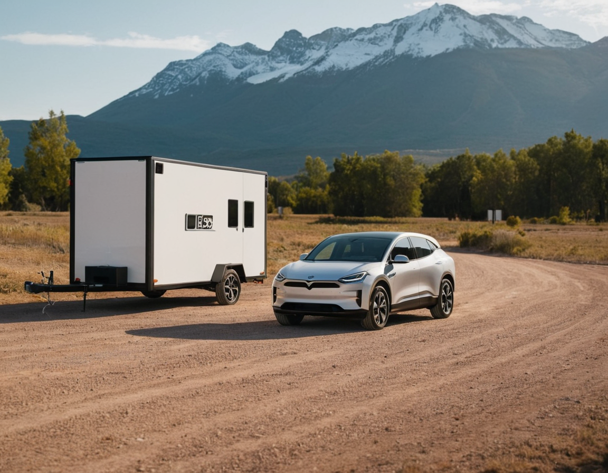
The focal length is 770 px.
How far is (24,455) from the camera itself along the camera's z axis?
20.0 ft

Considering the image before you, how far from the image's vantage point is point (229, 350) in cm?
1085

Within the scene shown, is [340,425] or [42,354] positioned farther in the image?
[42,354]

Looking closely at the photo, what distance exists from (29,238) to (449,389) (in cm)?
2343

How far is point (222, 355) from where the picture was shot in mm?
10461

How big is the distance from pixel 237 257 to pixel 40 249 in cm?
1156

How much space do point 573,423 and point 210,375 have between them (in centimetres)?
413

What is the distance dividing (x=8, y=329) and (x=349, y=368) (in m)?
6.52

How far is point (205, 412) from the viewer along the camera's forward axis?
7395mm

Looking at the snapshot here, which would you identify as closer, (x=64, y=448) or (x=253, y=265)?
(x=64, y=448)

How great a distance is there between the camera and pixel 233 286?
17.5 m

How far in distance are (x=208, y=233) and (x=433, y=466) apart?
11.6 meters

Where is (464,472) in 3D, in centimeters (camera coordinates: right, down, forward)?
(120, 177, 577)

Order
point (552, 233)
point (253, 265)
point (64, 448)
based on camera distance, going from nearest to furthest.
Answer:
1. point (64, 448)
2. point (253, 265)
3. point (552, 233)

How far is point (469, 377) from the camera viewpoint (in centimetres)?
917

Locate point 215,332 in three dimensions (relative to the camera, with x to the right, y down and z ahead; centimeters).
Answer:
(-147, 159, 1272)

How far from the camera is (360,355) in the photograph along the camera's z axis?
10.6 meters

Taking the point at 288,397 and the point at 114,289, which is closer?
the point at 288,397

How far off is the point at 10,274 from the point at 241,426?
1484 cm

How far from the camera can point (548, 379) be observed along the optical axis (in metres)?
8.98

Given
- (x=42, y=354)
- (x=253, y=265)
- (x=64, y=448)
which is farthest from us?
(x=253, y=265)

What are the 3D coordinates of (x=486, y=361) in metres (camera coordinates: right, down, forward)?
(2.42, 1.65, 10.21)

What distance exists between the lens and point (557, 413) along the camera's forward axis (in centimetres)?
740
